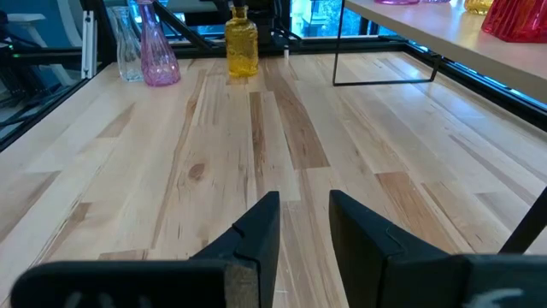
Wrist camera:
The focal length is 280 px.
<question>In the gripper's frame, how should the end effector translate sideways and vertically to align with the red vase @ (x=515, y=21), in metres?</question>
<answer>0.172 right, 0.077 up</answer>
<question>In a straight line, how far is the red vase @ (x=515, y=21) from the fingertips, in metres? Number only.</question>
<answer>0.235</answer>
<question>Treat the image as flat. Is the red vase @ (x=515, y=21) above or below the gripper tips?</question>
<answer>above</answer>
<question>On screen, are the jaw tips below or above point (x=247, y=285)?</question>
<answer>above</answer>
